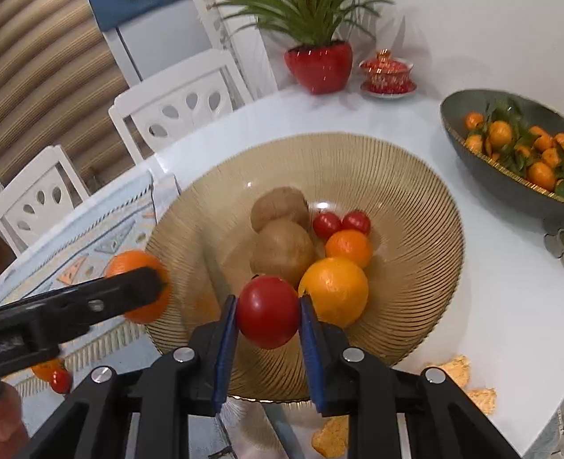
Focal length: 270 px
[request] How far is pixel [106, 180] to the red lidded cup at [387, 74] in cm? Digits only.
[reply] 189.7
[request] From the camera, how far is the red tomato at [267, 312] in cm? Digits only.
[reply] 10.4
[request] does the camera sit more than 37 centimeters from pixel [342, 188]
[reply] no
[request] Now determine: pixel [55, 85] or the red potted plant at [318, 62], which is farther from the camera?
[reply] pixel [55, 85]
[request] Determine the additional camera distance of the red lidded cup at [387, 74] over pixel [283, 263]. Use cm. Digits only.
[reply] 21.0
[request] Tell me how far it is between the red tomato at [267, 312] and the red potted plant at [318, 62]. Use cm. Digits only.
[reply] 55.6
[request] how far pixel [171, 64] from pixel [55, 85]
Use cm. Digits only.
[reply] 100.4
